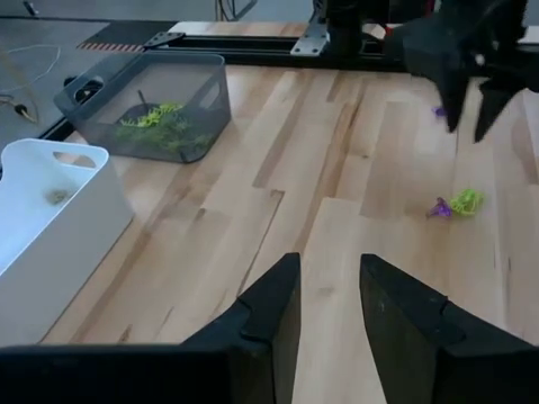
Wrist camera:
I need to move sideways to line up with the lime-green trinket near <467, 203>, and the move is 160 mm to the right.
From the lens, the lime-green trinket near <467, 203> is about 368 mm away.
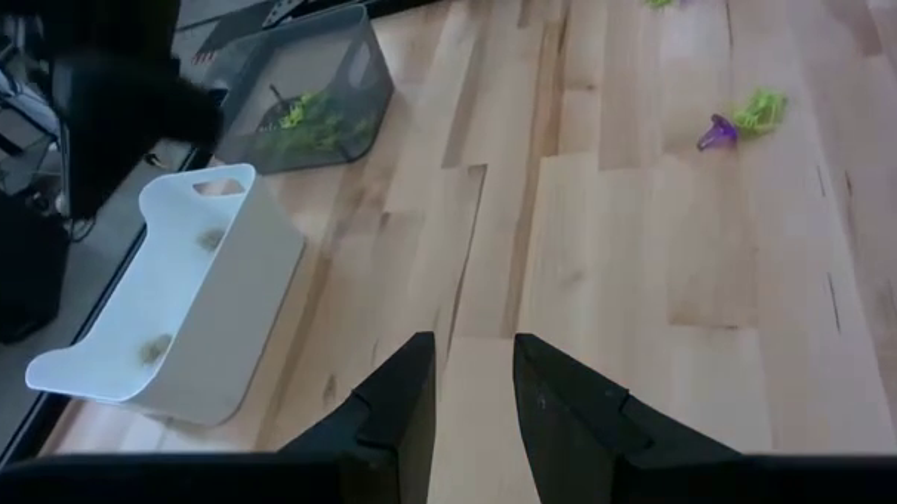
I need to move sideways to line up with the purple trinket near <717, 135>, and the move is 183 mm to the right.
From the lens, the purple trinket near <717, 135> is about 325 mm away.
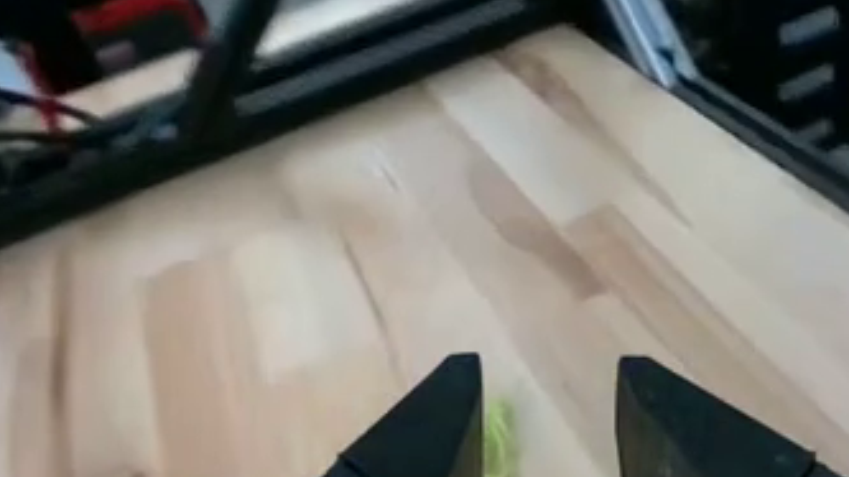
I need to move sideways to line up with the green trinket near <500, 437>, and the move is 3 mm to the left.
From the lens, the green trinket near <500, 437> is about 269 mm away.
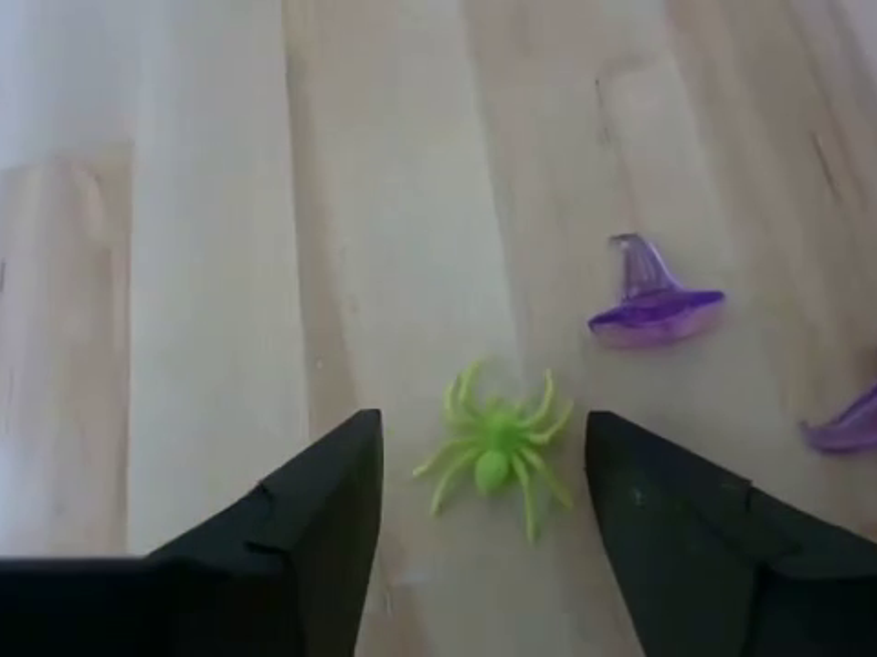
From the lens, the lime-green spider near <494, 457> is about 113 mm away.
